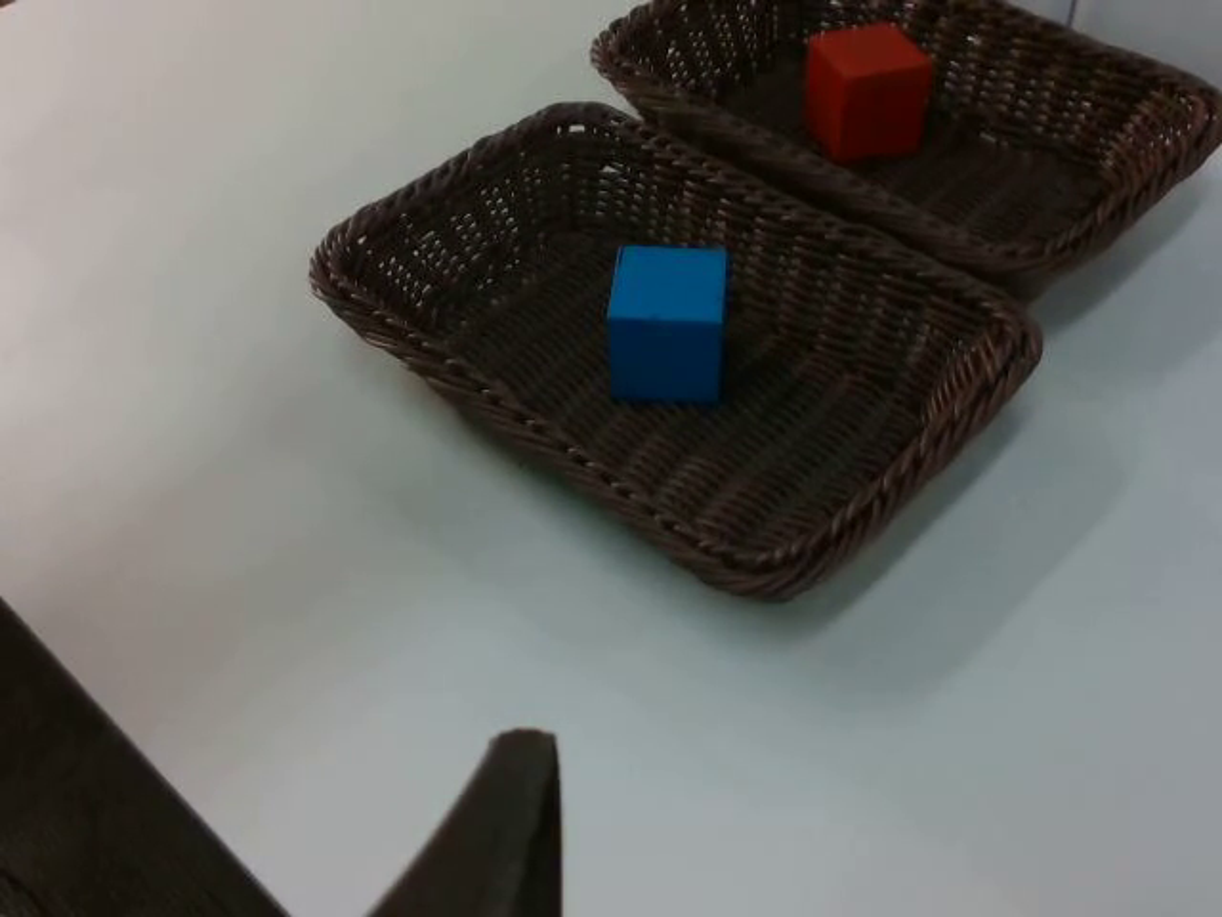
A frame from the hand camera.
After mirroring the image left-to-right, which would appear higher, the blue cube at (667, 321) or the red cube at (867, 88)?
the red cube

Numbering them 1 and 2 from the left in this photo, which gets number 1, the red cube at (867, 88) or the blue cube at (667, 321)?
the blue cube

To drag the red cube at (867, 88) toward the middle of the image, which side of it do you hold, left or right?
left

